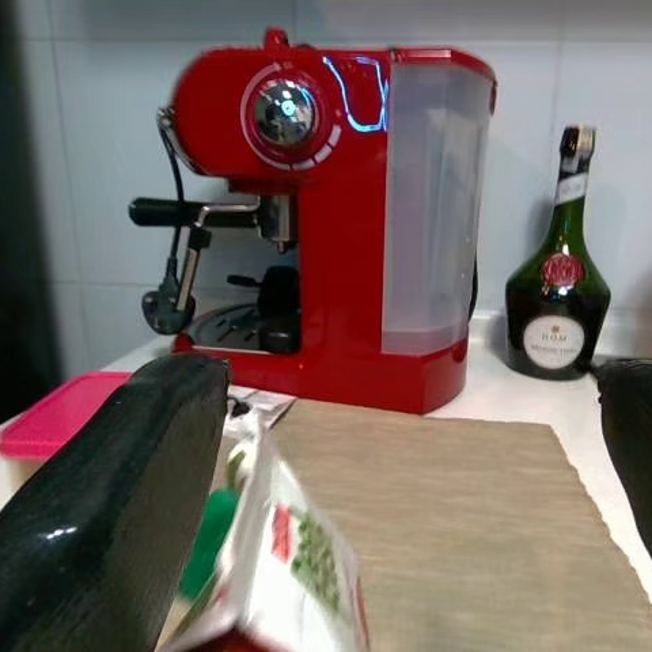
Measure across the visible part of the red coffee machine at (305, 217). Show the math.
True size ≈ 26.1 cm
Edge pixels: (286, 391), (324, 50)
Size in pixels = √((324 − 286)² + (391 − 50)²) = 343 px
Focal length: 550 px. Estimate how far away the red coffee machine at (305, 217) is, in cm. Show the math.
Distance = focal length × true size / size in pixels = 550 × 26.1 / 343 = 41.9 cm
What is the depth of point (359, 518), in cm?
30.7
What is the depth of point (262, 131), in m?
0.401
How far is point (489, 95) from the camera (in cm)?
43.4
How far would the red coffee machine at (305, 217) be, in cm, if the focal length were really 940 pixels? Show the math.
Distance = focal length × true size / size in pixels = 940 × 26.1 / 343 = 71.5 cm
